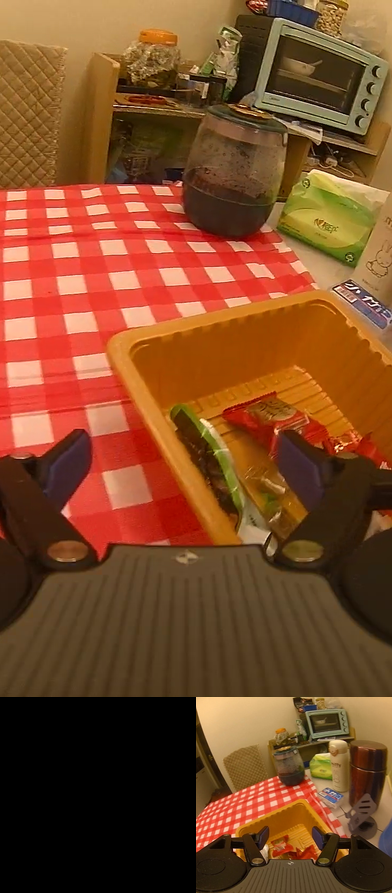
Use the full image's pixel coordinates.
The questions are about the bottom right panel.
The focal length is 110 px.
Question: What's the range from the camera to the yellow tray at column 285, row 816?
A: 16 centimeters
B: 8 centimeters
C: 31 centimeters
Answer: C: 31 centimeters

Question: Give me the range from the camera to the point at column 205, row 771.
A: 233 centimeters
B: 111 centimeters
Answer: A: 233 centimeters

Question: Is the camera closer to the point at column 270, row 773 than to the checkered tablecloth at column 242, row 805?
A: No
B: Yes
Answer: A: No

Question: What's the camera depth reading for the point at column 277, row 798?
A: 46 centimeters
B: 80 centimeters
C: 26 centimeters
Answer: A: 46 centimeters

